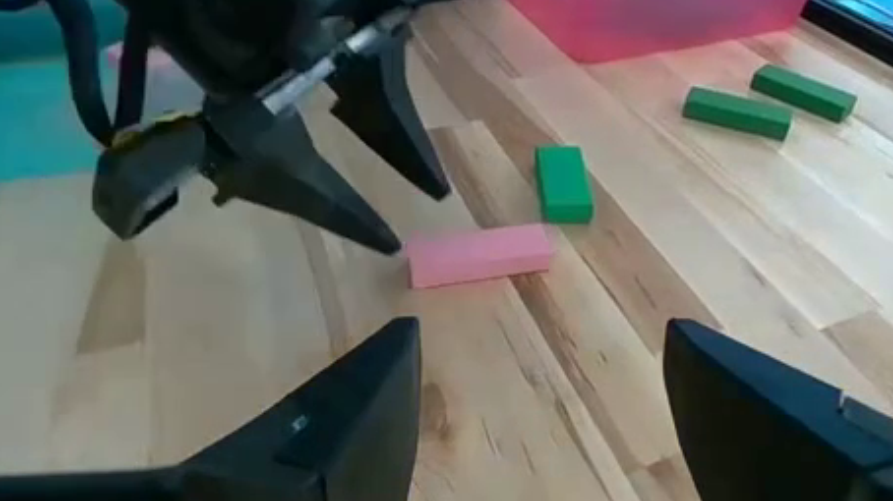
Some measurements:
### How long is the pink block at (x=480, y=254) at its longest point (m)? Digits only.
0.077

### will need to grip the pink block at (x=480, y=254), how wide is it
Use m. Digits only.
0.026

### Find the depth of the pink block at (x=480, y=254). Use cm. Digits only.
34.4

